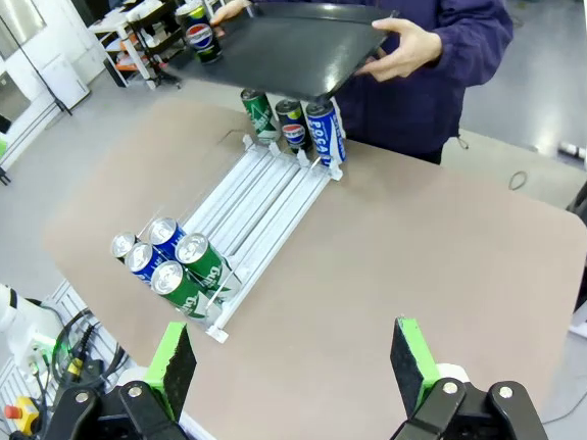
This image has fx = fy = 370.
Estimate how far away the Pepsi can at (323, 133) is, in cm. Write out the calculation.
Real span ≈ 5.2 cm
Edge pixels: (312, 136), (340, 129)
Span in the image = √((340 − 312)² + (136 − 129)²) = 29 px
Distance = focal length × real span / span in the image = 370 × 5.2 / 29 = 66.3 cm
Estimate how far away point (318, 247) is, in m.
0.62
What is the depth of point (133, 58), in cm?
266.9
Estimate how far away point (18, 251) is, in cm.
225.4
